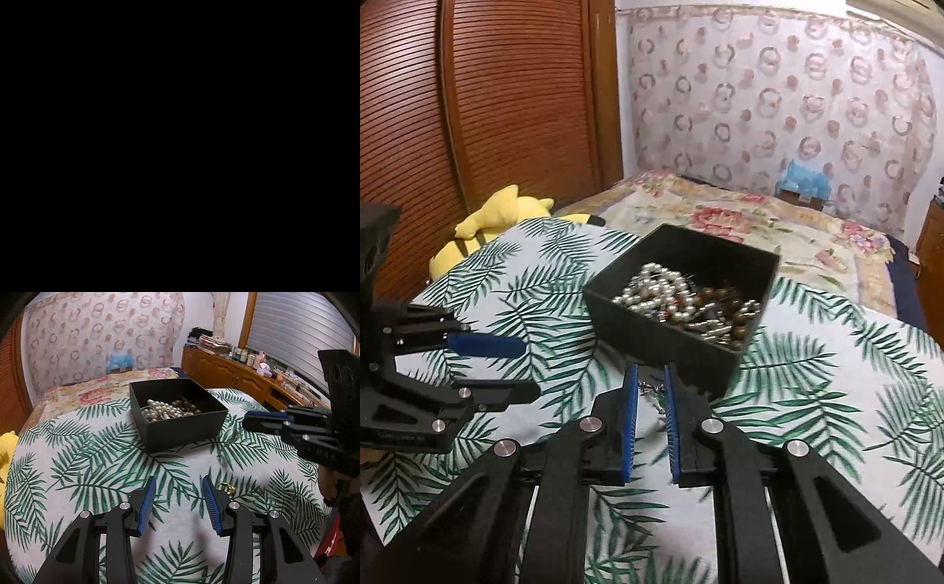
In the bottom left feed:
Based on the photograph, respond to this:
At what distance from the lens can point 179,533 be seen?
0.413 feet

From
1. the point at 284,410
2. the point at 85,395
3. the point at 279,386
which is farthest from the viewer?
the point at 279,386

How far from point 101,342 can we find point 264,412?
6.693ft

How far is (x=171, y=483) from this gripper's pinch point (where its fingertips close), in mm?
40

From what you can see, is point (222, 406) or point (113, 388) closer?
point (222, 406)

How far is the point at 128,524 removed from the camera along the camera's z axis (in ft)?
0.214

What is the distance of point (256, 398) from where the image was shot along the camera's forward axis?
112.3 cm

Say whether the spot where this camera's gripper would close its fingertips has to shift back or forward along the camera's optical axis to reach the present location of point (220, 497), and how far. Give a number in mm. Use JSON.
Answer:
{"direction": "back", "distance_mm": 41}

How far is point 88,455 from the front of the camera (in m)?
0.172

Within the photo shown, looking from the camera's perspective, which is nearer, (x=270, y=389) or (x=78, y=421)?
(x=78, y=421)

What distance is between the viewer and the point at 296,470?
0.210 m

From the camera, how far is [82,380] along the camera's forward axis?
55.99 inches

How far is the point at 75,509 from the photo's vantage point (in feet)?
0.383

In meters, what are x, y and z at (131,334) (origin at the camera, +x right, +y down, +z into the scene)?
(-0.653, -1.502, 1.353)

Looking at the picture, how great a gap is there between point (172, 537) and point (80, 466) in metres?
0.153

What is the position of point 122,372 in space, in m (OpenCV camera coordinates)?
(-0.733, -0.927, 1.485)

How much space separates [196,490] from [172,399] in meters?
0.194

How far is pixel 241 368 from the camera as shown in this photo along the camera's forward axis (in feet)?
3.808

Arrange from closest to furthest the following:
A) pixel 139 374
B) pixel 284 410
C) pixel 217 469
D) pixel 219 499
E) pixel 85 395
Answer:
pixel 219 499 → pixel 284 410 → pixel 217 469 → pixel 85 395 → pixel 139 374

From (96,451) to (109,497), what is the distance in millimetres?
77

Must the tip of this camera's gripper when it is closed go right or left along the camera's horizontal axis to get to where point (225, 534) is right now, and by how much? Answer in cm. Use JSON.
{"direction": "right", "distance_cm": 2.7}

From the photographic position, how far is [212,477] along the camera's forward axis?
0.181 metres

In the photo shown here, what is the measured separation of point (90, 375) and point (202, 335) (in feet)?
5.322

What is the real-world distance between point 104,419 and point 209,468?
205mm

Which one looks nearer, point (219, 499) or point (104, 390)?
point (219, 499)

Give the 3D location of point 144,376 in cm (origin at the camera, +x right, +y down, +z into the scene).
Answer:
(-32.7, -63.9, 114.6)

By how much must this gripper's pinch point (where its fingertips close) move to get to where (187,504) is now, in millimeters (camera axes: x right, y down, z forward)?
(8, 35, 20)
